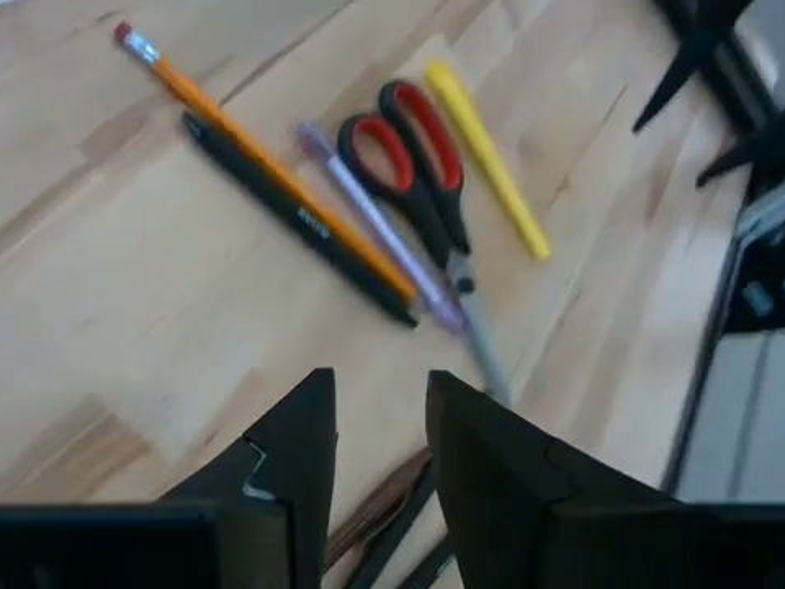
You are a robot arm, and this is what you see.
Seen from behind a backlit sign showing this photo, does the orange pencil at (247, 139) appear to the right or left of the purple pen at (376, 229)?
Right.
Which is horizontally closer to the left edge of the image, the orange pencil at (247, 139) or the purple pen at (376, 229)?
The orange pencil.
